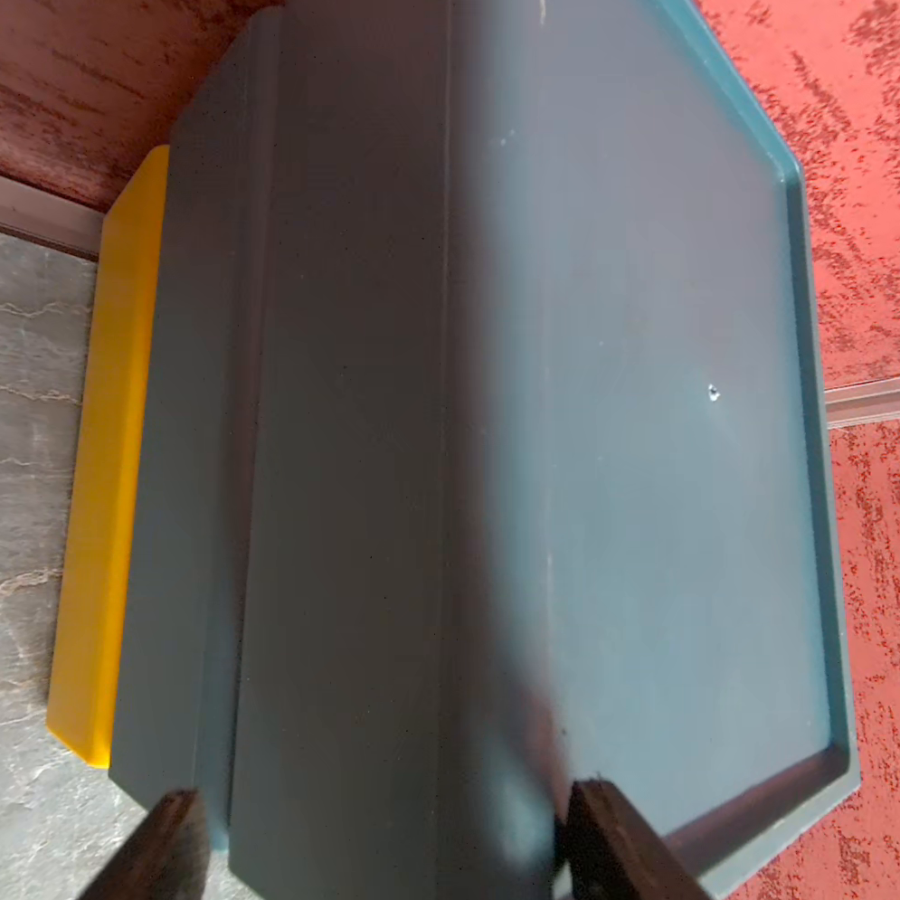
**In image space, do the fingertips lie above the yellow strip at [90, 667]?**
no

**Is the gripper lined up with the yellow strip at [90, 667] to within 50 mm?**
no

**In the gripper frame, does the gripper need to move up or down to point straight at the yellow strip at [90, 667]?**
down

